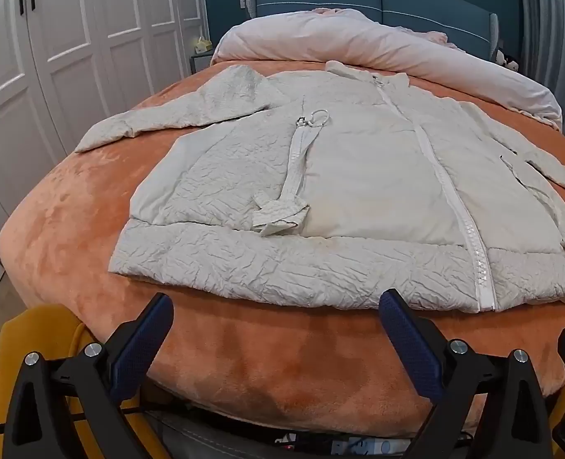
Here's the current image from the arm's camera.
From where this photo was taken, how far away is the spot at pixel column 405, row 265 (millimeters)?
Around 133 millimeters
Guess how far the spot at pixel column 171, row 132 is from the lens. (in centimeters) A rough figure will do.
Around 39 centimeters
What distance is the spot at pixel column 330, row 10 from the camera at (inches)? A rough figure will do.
Around 46 inches
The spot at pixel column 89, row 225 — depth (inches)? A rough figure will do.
Around 9 inches
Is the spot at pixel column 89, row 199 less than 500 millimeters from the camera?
Yep
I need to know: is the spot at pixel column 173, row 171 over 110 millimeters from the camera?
Yep
